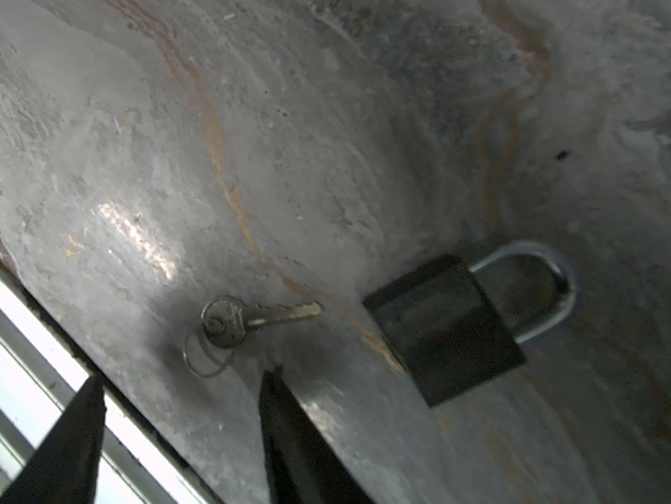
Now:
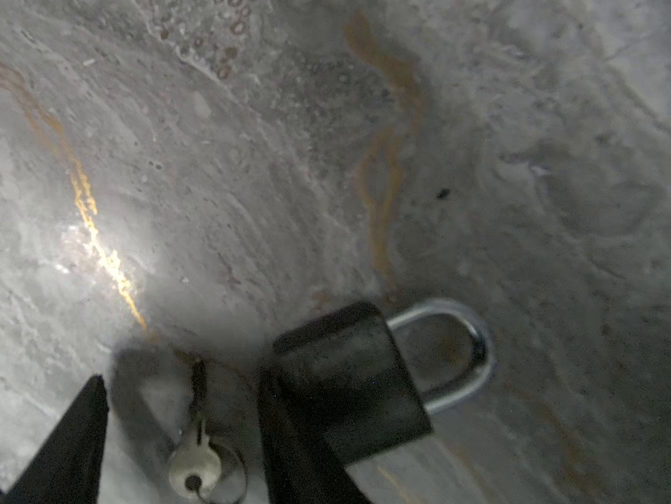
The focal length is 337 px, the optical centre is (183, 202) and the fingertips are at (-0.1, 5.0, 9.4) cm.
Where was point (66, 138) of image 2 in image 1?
[202, 84]
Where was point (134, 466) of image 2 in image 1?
[236, 376]
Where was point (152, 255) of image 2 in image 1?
[272, 193]
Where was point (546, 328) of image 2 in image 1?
[653, 289]
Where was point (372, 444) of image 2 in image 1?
[463, 379]
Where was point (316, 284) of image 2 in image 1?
[424, 231]
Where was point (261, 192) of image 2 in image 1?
[380, 143]
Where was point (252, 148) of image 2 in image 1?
[376, 102]
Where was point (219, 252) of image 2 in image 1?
[334, 194]
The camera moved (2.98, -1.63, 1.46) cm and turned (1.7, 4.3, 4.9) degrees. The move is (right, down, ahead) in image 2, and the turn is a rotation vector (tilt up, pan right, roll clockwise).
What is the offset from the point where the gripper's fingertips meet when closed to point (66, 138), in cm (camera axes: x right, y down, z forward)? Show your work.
In image 1: (202, 84)
Lens distortion: small
Without the rotation = (202, 84) rotated by (-1.7, -4.3, -4.9) degrees = (167, 95)
Parallax in x = 167 - 66 = 101 px
Pixels from centre = 167 - 183 = -16 px
Depth = (focal length · move right - pixels from centre · move ahead) / parallax = (337 · 2.98 - (-16) · 1.46) / 101 = (1004.26 - (-23.36)) / 101 = 1027.62 / 101 = 10.2 cm
Right of the camera = (x - centre x) · depth / focal length = (66 - 183) · 10.2 / 337 = -3.5 cm
Down from the camera = (y - centre y) · depth / focal length = (138 - 202) · 10.2 / 337 = -1.9 cm
Offset = (right, down, depth) - fingertips = (-3.5, -1.9, 10.2) - (-0.1, 5.0, 9.4) = (-3.4, -6.9, 0.8) cm
Is that point where the fingertips would close? no
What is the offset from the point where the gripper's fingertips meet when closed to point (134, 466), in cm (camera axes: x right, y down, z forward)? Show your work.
In image 1: (236, 376)
Lens distortion: small
Without the rotation = (236, 376) rotated by (-1.7, -4.3, -4.9) degrees = (226, 383)
Parallax in x = 226 - 134 = 92 px
Pixels from centre = 226 - 183 = 43 px
Depth = (focal length · move right - pixels from centre · move ahead) / parallax = (337 · 2.98 - 43 · 1.46) / 92 = (1004.26 - 62.78) / 92 = 941.48 / 92 = 10.2 cm
Right of the camera ≈ -1.5 cm
Down from the camera ≈ 7.5 cm
Offset = (right, down, depth) - fingertips = (-1.5, 7.5, 10.2) - (-0.1, 5.0, 9.4) = (-1.4, 2.5, 0.8) cm
Is that point where the fingertips would close? no
